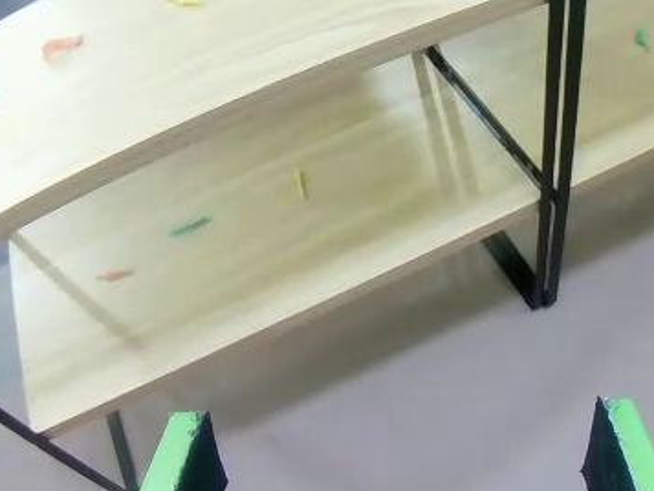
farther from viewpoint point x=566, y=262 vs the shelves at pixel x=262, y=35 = point x=566, y=262
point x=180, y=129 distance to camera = 29.8 centimetres
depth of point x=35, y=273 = 50.8 centimetres
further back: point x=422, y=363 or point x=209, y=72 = point x=422, y=363
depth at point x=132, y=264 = 49.1 centimetres
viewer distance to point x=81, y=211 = 53.7 centimetres
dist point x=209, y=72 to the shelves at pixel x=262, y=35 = 3.3 centimetres
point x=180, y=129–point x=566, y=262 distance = 41.9 centimetres
